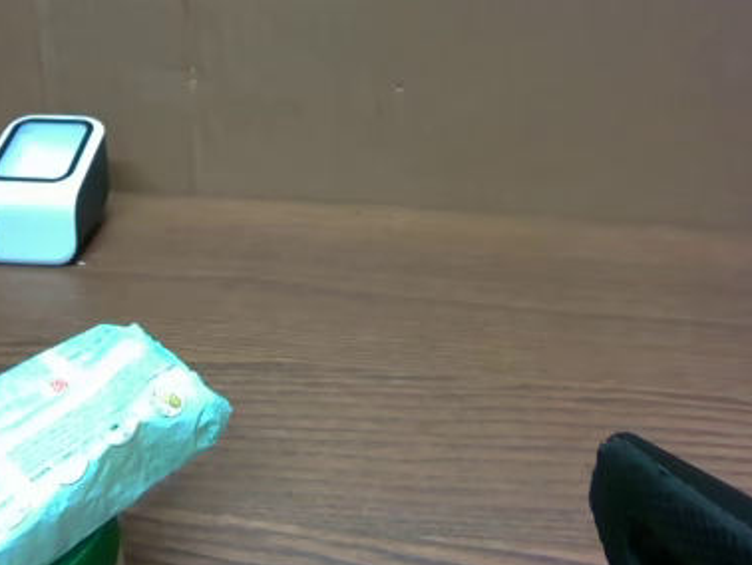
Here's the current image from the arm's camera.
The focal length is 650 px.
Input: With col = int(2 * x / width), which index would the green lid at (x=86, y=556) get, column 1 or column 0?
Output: Column 0
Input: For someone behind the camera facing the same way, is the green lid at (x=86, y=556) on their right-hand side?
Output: No
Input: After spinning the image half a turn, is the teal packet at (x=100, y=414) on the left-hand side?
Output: No
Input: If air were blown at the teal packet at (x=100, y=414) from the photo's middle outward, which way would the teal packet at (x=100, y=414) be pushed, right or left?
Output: Left
